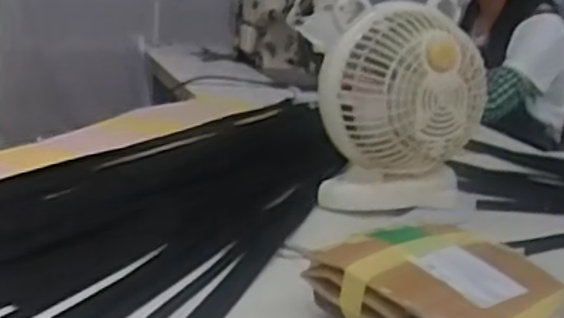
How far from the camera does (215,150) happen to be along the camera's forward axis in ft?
4.182

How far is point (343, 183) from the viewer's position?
1.110 metres

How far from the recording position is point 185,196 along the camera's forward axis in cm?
105.2

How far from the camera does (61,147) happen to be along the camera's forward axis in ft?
4.035

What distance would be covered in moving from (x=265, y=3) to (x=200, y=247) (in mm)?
1280

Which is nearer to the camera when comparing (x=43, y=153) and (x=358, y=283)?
(x=358, y=283)

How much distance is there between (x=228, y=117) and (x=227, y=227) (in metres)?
0.589

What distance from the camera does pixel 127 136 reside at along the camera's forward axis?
52.72 inches

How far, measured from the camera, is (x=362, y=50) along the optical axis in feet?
3.344

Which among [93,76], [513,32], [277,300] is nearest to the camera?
[277,300]

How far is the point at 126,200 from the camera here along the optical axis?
101.7cm

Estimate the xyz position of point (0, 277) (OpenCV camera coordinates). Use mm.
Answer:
(-267, 112, 781)

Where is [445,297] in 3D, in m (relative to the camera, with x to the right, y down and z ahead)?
(0.138, 0.117, 0.681)

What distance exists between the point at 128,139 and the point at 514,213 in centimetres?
63.7

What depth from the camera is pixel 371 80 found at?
1.004m

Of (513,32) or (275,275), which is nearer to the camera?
(275,275)

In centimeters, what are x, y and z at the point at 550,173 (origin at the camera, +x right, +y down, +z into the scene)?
(44.0, 2.3, 131.4)

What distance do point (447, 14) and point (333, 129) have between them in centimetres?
21.8

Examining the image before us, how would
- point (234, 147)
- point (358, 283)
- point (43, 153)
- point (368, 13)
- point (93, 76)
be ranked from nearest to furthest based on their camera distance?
point (358, 283) → point (368, 13) → point (43, 153) → point (234, 147) → point (93, 76)

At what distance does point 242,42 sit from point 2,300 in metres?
1.559

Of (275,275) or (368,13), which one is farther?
(368,13)

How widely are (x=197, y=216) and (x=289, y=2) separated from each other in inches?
41.77

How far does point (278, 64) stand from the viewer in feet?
7.004
